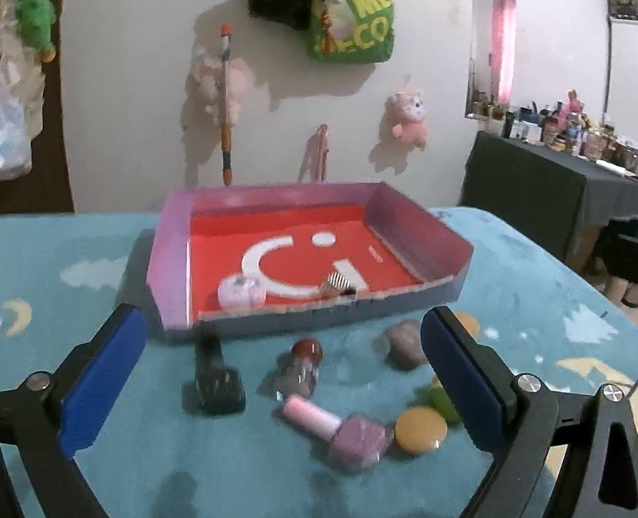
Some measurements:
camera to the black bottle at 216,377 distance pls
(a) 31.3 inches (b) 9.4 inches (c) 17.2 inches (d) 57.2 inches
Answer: b
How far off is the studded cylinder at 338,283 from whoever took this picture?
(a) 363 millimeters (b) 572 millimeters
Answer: a
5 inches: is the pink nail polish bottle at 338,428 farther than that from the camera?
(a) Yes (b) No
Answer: a
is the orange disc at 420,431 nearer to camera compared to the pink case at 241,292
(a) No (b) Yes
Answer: b
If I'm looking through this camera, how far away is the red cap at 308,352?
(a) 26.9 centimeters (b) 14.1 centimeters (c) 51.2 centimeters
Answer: a
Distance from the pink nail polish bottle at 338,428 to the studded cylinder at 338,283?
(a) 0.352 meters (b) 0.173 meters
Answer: b
